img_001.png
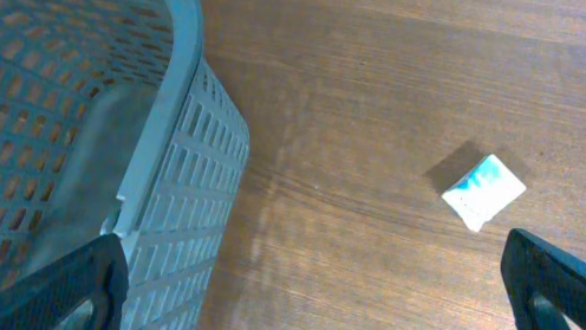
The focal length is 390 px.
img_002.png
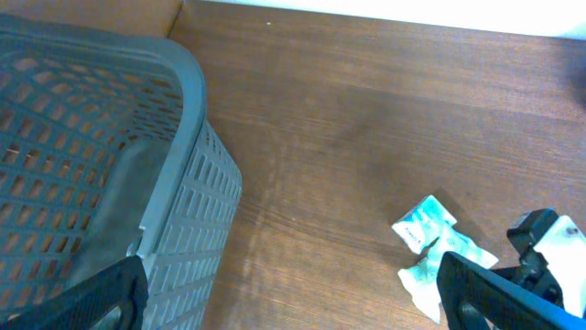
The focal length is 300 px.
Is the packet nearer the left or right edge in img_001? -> right
